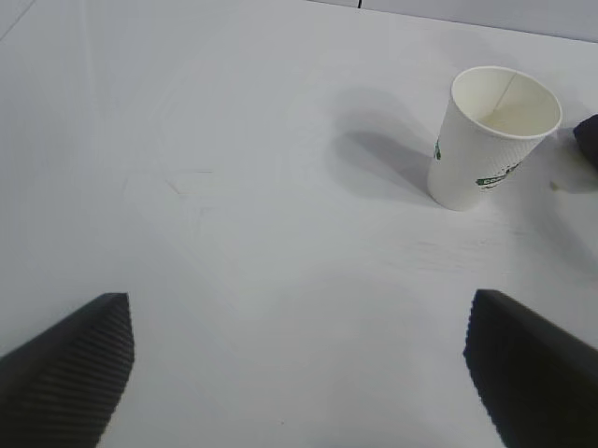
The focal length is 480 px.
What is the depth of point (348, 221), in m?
0.457
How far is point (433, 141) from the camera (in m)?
0.541
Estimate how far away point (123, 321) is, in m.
0.117
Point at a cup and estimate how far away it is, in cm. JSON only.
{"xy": [488, 139], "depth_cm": 38.2}
